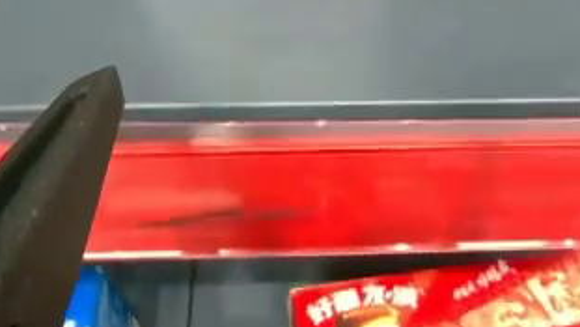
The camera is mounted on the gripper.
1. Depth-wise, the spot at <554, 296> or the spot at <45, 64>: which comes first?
The spot at <45, 64>
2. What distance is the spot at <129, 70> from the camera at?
18.4 cm
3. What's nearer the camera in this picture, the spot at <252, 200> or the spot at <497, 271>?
The spot at <252, 200>
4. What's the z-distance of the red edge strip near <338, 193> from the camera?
17.6 cm
